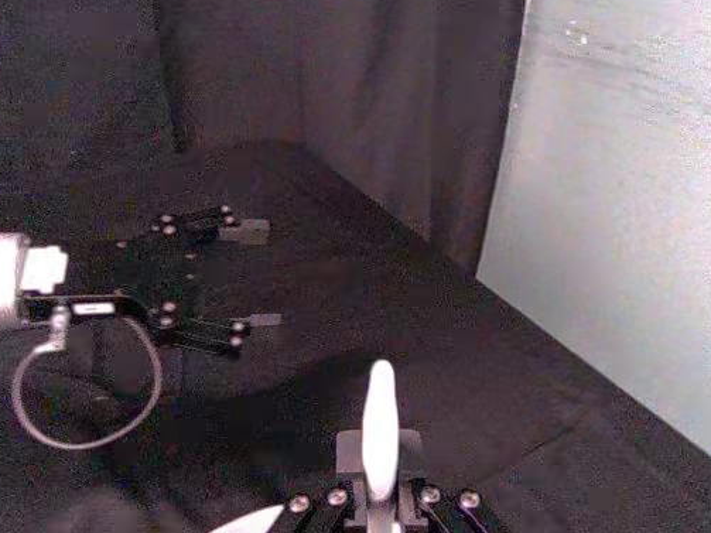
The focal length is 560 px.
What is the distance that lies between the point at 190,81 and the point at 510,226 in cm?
54.8

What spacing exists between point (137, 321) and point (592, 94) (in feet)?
2.109

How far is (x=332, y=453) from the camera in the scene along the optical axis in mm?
395

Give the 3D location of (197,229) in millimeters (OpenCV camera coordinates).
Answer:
(-110, -26, 384)

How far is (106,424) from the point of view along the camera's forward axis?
1.287 ft

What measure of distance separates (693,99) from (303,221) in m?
0.467

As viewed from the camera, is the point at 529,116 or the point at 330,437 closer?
the point at 330,437

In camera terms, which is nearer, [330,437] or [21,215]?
[330,437]

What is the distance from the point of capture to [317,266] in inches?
22.68

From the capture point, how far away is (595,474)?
15.34 inches

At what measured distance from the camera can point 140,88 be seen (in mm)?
728

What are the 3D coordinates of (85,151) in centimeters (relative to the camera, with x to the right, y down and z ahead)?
(-36.9, -15.7, 74.1)

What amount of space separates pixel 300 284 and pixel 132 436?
8.45 inches

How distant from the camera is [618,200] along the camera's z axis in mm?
745

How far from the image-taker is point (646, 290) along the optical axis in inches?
29.46

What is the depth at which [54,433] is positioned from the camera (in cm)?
38.1

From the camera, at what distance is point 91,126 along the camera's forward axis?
72.6 centimetres

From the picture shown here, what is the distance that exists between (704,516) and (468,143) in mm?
603

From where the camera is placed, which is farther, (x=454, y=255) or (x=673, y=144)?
(x=454, y=255)

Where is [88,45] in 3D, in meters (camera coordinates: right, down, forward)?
(-0.334, -0.275, 0.669)

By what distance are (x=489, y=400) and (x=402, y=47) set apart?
555 millimetres

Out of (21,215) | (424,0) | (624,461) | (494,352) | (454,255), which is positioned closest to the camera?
(624,461)

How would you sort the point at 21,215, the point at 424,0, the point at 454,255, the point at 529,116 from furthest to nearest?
the point at 454,255 > the point at 529,116 > the point at 424,0 > the point at 21,215
